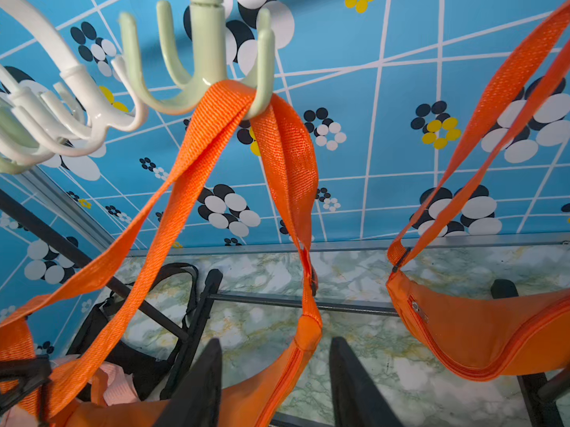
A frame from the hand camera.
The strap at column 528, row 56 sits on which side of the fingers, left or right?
My answer: right.
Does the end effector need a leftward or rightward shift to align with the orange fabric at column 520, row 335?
Right, that's it.
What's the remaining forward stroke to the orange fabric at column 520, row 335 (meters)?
About 0.120 meters.
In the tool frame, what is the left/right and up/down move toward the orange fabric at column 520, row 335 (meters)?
Move the gripper 0.251 meters right and 0.143 meters down.
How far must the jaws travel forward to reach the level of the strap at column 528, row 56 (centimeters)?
It's 8.3 centimeters.
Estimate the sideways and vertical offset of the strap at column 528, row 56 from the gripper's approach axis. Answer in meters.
In the gripper frame, pointing the fingers straight at the strap at column 528, row 56 calls for a shift of 0.125 meters right and 0.090 meters up.
